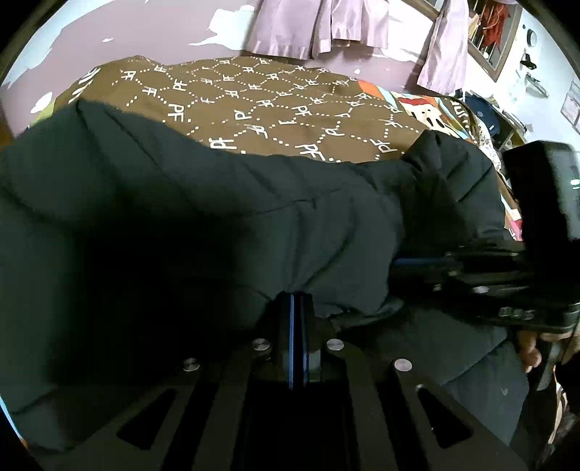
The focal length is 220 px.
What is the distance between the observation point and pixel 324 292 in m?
0.120

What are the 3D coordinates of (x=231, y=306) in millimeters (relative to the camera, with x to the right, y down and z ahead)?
(-28, 29, 97)

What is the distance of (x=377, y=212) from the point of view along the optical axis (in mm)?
144

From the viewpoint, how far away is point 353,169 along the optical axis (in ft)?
0.515

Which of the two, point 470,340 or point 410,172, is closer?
point 470,340

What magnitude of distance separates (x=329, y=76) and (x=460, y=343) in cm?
60.9

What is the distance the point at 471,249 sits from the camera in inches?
5.34

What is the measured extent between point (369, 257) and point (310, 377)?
9.0 cm

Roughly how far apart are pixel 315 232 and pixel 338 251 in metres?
0.019

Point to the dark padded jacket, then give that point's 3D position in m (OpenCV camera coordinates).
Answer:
[225,217], at (-0.031, -0.012, 0.101)

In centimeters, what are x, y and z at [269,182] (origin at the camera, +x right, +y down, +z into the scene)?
(-1.2, -3.2, 11.5)

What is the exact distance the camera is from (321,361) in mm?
71

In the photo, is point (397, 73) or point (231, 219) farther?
point (397, 73)

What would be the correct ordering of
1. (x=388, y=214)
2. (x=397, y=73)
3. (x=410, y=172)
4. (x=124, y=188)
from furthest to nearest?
(x=397, y=73), (x=410, y=172), (x=388, y=214), (x=124, y=188)

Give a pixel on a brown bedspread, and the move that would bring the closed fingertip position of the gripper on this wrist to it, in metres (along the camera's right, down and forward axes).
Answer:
(261, 105), offset (-0.052, -0.271, 0.198)

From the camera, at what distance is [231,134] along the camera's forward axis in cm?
21.8

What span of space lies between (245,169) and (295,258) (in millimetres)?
55

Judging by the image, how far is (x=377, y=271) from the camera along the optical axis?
0.136 meters

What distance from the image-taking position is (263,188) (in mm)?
113
